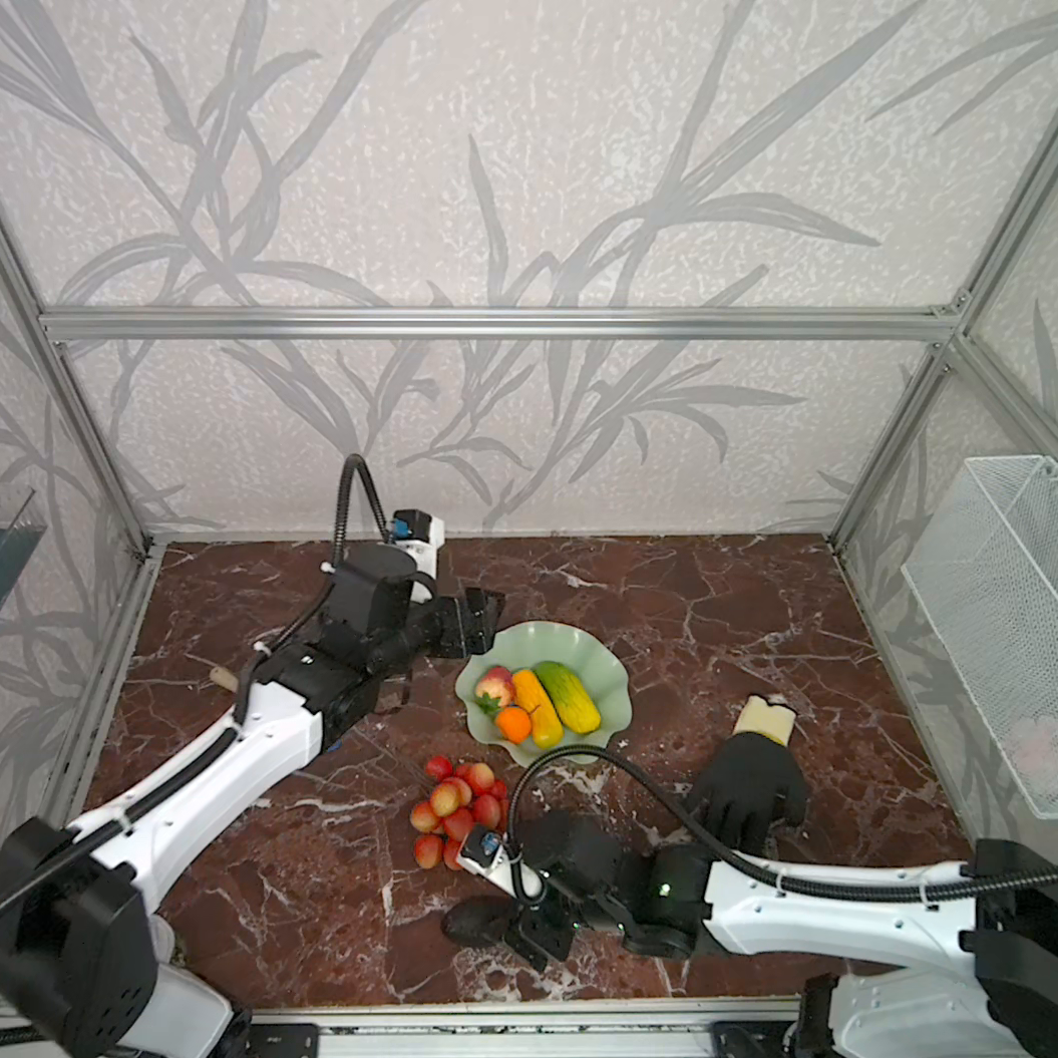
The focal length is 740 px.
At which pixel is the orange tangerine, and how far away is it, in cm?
(512, 723), 97.5 cm
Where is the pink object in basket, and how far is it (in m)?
(1039, 753), 0.748 m
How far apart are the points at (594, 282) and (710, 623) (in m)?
0.525
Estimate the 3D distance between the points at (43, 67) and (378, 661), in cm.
70.6
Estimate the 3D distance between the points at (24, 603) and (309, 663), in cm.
58.3
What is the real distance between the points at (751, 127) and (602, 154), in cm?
16.3
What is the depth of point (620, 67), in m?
0.768
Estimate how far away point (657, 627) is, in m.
1.123
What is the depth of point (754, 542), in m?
1.245
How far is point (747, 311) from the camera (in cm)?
97.7
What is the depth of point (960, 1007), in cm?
51.5
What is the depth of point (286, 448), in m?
1.141
